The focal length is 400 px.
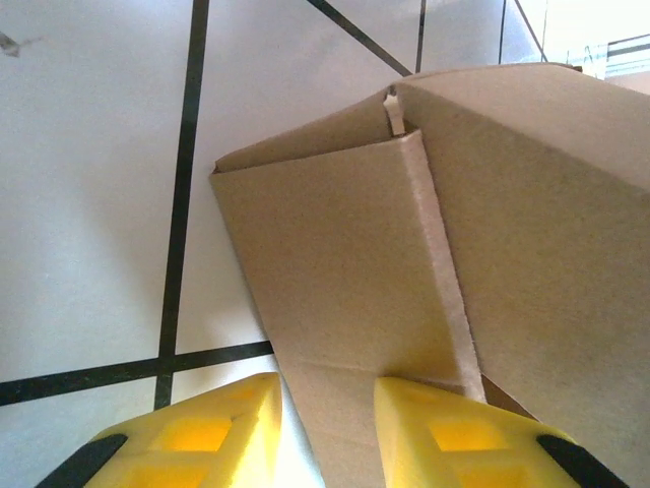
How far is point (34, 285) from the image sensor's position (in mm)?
68

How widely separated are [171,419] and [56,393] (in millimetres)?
22

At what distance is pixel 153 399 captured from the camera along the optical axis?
8.6 centimetres

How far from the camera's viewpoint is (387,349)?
0.088 m

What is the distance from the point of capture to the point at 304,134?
79 millimetres

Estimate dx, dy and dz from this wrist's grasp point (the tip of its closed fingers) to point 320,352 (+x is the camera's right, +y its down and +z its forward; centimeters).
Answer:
(-0.2, -0.7, 0.8)

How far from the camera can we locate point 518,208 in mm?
68

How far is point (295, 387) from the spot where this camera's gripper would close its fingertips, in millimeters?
22

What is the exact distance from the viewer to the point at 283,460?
0.390ft

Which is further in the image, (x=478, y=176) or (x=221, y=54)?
(x=221, y=54)

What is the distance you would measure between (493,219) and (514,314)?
0.020 m

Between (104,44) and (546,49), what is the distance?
361 millimetres

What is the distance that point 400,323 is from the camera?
0.084m

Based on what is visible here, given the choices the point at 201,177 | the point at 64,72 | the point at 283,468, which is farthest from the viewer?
the point at 283,468

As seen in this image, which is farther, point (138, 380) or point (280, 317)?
point (280, 317)

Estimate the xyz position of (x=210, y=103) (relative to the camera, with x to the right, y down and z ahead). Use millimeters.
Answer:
(-26, -33, 91)

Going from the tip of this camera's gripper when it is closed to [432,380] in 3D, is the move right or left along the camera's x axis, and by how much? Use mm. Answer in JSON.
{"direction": "right", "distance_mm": 22}

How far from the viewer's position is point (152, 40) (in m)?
0.080

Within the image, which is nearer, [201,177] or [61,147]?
[61,147]

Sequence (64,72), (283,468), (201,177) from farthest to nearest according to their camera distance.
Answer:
(283,468) → (201,177) → (64,72)

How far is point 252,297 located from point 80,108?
0.186 ft

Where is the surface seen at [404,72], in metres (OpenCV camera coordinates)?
(0.032, -0.068, 0.156)

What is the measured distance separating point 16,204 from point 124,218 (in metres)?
0.017

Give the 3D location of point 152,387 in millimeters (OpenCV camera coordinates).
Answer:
(-36, 30, 85)

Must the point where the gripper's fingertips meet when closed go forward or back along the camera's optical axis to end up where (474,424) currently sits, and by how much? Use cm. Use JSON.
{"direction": "back", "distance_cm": 2.4}

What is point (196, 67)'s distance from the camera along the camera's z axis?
8.8cm

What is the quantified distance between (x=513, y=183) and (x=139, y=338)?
77 millimetres
